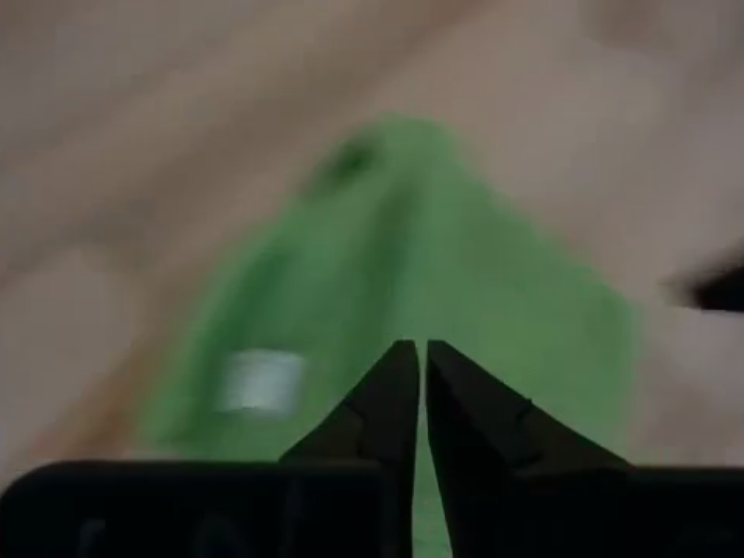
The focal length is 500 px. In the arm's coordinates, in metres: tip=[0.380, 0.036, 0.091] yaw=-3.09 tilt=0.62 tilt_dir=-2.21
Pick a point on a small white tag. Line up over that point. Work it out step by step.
Small white tag: at (262, 380)
Where the gripper would land: (307, 359)
Gap right in the image ≈ -0.016 m
Gap up in the image ≈ -0.007 m
Image right, in the arm's axes = (cos(yaw), sin(yaw)) = (cos(-3.09), sin(-3.09)) = (-0.999, -0.052)
Image up, in the arm's axes = (-sin(yaw), cos(yaw)) = (0.052, -0.999)
Move = gap right × image right + gap up × image up = -0.016 × (-0.999, -0.052) + (-0.007) × (0.052, -0.999) = (0.016, 0.008) m
Goal = tip + move = (0.380, 0.036) + (0.016, 0.008) = (0.396, 0.044) m
Length of the move = √(0.016² + 0.008²) = 0.018 m
Lined up to begin with (within 0.02 m)? 0.018 < 0.02, so yes
